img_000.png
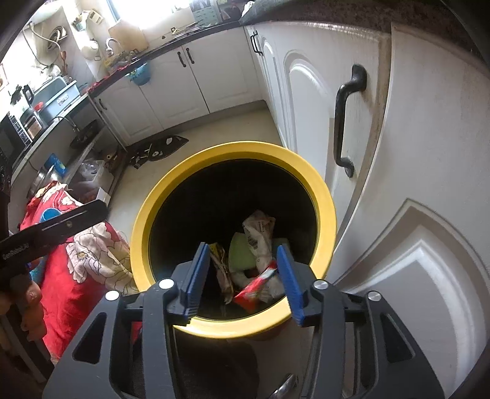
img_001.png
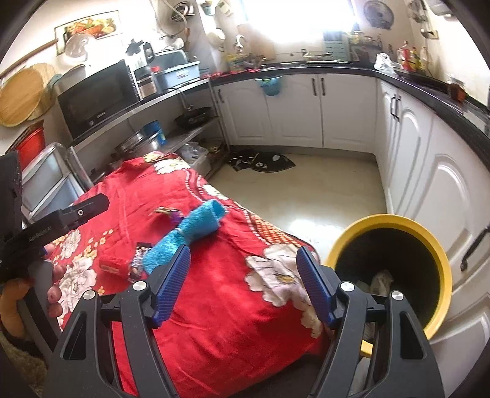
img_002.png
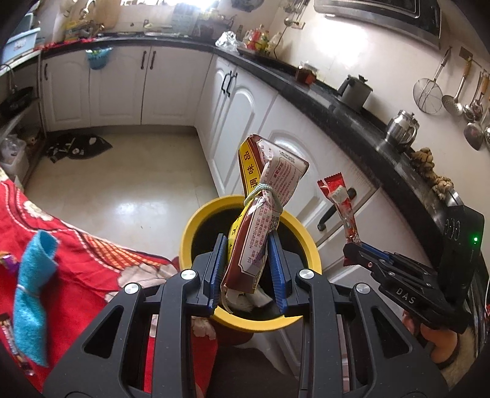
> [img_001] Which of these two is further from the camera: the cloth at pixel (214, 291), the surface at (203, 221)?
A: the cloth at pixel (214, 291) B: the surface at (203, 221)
B
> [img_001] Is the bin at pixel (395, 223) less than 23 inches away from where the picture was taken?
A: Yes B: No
A
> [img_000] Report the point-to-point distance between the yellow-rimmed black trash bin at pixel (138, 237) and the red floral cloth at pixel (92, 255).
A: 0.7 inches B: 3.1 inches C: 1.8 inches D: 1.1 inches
B
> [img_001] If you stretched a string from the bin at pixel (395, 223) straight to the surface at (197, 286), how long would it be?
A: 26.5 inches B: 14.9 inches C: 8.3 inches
B
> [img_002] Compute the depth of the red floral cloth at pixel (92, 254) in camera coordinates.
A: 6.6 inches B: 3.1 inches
A
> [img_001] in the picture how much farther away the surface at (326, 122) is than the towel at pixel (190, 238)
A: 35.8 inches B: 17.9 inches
A
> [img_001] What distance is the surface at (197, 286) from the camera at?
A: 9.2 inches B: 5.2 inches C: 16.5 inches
A
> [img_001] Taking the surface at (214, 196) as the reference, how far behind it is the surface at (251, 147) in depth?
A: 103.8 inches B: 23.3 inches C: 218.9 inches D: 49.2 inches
D
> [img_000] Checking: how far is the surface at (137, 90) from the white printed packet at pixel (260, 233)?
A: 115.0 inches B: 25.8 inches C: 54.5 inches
C
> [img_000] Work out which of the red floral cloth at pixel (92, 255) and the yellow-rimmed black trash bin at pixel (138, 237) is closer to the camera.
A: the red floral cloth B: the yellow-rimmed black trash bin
A
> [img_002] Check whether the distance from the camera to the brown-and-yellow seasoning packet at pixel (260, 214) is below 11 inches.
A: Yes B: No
A
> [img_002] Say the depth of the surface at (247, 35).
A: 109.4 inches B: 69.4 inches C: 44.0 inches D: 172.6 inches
C
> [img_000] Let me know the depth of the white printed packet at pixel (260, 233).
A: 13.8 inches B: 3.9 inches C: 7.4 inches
A
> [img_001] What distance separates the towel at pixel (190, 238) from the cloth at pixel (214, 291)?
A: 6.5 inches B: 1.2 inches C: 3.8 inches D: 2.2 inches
C
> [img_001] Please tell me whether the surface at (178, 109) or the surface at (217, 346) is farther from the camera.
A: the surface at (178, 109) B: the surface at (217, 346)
A
